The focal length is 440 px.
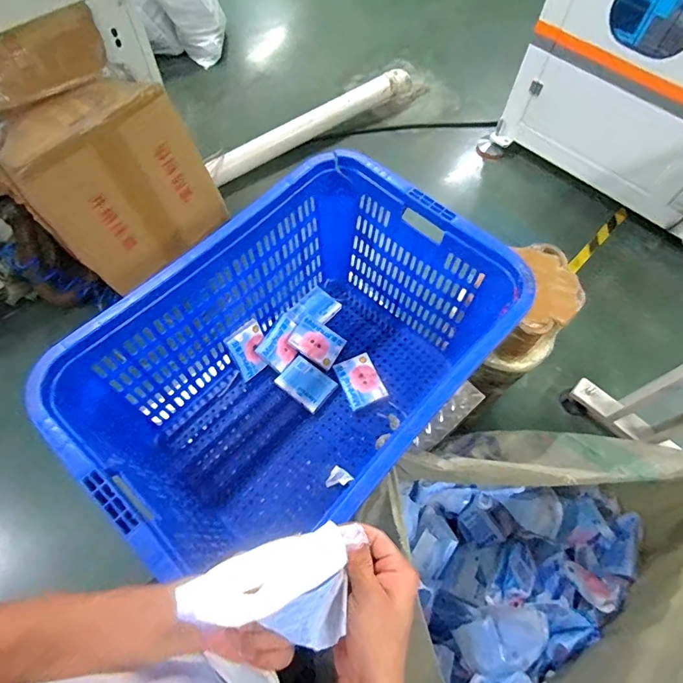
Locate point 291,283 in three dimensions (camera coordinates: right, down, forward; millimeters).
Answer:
(-126, -146, 1108)

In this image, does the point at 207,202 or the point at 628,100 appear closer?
the point at 207,202

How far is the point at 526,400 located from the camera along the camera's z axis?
6.602 ft

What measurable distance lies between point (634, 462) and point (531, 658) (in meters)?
0.356

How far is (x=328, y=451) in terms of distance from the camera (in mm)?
1009

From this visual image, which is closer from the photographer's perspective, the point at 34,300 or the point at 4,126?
the point at 4,126

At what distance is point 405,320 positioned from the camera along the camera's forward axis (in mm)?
1146

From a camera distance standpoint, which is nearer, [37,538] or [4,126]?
[4,126]

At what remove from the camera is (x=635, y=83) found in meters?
2.077

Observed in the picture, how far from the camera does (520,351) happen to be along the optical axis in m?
1.138

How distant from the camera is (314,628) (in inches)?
14.02

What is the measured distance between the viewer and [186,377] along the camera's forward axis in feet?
3.293

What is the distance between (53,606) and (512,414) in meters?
1.910

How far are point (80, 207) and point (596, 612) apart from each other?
1.873 metres

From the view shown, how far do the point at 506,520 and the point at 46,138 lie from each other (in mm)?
1899

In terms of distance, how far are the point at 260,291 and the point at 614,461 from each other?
2.539 ft

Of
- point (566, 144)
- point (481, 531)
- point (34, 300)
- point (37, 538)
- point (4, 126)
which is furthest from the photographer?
point (566, 144)

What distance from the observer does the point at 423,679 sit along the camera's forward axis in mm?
549

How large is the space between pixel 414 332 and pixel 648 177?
1.987 m

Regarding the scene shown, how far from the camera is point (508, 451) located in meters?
0.891

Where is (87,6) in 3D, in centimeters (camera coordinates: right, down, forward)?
(-91.5, -120.4, 158.2)

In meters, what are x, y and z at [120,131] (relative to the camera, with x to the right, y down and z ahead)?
(-0.795, -0.755, 1.580)

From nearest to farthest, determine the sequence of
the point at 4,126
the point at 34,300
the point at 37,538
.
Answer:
1. the point at 4,126
2. the point at 37,538
3. the point at 34,300
